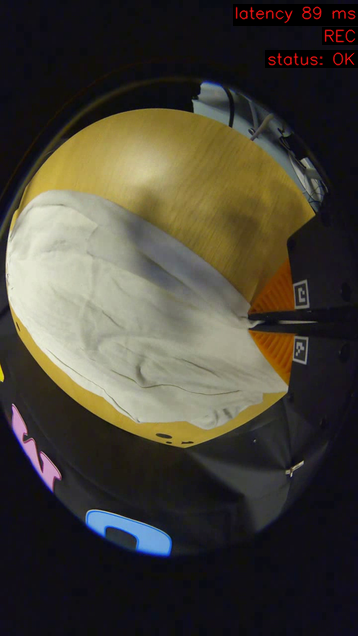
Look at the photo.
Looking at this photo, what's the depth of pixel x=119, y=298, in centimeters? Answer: 13.8
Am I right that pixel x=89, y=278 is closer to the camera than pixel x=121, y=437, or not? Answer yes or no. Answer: yes
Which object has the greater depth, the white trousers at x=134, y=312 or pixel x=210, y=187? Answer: white trousers at x=134, y=312
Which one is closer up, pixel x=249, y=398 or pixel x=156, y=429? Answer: pixel x=249, y=398
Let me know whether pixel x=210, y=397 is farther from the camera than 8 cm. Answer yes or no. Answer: yes
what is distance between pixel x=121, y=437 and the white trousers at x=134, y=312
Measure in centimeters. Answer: 56.8
